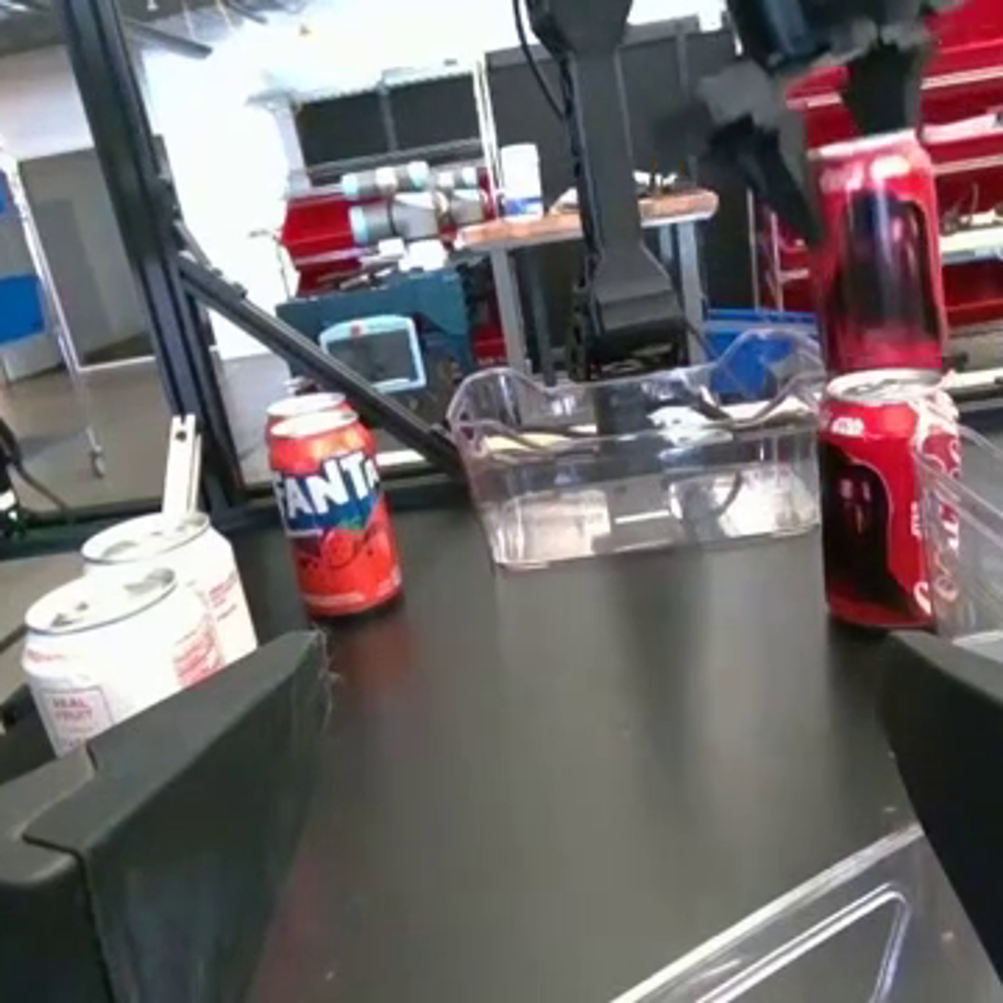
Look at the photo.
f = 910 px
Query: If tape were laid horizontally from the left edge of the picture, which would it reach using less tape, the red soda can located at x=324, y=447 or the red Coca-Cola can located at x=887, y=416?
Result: the red soda can
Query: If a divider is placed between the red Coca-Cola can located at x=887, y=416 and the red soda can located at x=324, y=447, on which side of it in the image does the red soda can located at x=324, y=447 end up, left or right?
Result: left
